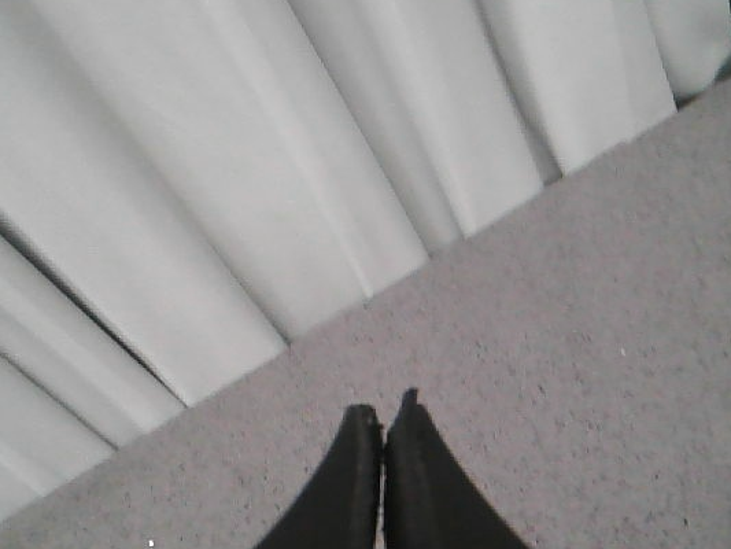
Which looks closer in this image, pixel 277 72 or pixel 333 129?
pixel 277 72

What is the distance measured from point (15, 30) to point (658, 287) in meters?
0.485

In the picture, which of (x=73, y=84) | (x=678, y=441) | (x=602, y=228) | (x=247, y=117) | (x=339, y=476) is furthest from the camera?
(x=602, y=228)

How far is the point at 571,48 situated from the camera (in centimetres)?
56.9

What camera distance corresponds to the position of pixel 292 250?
59.3 cm

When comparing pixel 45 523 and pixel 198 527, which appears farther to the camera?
pixel 45 523

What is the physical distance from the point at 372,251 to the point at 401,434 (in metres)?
0.504

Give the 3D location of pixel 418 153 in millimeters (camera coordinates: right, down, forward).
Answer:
(47, -106, 585)

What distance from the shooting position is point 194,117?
50.9 cm

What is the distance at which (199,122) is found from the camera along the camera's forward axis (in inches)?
20.17

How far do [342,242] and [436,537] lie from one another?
509 mm

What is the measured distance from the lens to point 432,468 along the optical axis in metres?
0.089

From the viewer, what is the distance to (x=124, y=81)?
489 mm

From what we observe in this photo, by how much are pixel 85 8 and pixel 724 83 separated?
1.913ft

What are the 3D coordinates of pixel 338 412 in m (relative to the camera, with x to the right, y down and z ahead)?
(-0.022, 0.113, 0.560)

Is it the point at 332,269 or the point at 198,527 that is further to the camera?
the point at 332,269

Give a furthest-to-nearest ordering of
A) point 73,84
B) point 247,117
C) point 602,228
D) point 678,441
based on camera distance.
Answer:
point 602,228 > point 247,117 > point 73,84 > point 678,441

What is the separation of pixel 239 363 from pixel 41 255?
19.5 centimetres

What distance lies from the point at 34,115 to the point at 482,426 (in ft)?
1.218

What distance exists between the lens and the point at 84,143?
0.472m

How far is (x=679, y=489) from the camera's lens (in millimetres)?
412

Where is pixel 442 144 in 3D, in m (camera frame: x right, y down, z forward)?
(0.065, -0.109, 0.567)

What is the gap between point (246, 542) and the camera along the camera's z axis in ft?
1.659
